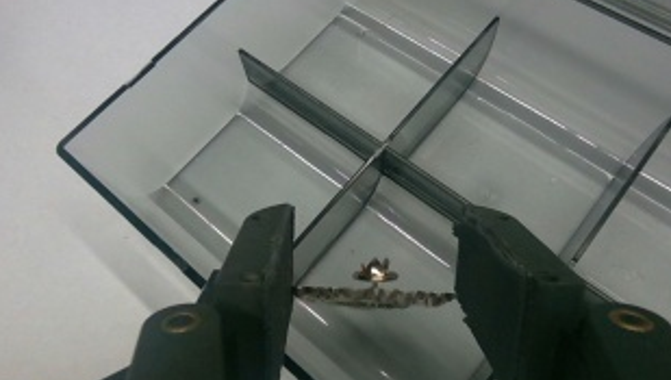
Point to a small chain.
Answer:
(374, 294)

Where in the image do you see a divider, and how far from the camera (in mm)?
(342, 209), 139 mm

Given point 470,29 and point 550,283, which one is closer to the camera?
point 550,283

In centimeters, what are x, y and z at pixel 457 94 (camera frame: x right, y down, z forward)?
(4.1, -3.2, 16.1)

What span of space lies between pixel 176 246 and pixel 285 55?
0.263 ft

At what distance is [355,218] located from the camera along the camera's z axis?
0.153 m

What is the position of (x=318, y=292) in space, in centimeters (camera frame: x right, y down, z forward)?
(-0.4, 2.2, 10.1)

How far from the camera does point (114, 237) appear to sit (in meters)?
0.162

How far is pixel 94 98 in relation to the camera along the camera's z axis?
18.8 centimetres

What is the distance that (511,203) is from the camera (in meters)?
0.150

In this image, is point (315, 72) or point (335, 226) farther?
point (315, 72)

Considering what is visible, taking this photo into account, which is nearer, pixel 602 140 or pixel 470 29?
pixel 602 140

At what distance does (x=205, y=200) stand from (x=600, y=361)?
0.131 metres

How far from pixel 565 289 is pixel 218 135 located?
133 millimetres

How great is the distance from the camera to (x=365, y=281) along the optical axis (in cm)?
14.3

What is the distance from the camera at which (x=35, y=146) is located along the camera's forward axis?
7.15 inches

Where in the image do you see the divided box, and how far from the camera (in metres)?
(146,129), 0.145 metres

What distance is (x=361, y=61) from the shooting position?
0.590 ft

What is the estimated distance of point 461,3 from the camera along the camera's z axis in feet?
0.606

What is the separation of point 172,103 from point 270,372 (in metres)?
0.100
